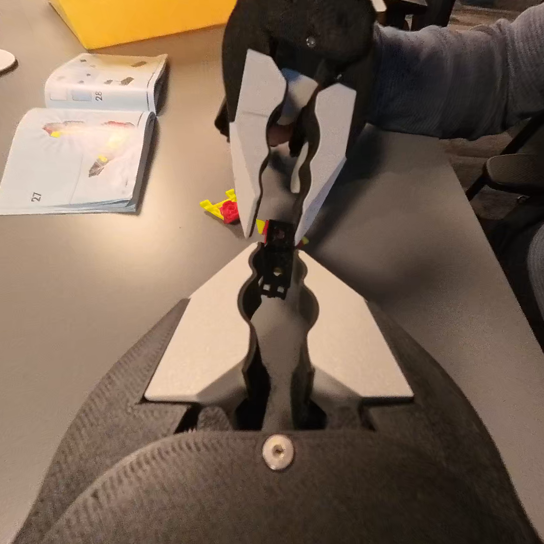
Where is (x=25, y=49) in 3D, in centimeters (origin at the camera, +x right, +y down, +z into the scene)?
(-30.2, -27.4, 33.5)

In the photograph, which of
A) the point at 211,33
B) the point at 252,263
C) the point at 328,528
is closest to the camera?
the point at 328,528

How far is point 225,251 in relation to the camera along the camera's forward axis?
19.7cm

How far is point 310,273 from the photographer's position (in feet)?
0.364

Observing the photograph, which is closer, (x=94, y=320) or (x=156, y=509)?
(x=156, y=509)

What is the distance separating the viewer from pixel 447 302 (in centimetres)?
18.3

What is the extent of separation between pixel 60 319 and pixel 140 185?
12.2cm

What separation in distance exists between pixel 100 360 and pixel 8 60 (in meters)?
0.386

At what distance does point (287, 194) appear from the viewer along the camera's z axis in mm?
231

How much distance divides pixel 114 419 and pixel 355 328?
6.9cm

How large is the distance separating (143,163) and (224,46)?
129 mm

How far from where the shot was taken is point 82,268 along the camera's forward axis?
183mm

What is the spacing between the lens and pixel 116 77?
0.936ft

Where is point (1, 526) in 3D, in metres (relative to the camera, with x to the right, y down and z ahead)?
(-0.118, 0.111, 0.115)

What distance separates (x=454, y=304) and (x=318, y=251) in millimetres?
106

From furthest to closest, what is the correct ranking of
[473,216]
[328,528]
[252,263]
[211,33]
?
1. [211,33]
2. [473,216]
3. [252,263]
4. [328,528]

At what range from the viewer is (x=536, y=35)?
0.741 feet

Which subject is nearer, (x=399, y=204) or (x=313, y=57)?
(x=313, y=57)

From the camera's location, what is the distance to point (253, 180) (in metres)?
0.150

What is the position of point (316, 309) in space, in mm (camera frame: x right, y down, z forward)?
(17, 14, 94)

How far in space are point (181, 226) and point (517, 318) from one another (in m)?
0.261

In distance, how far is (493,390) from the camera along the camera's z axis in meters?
0.153

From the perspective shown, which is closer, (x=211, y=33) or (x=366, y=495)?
(x=366, y=495)
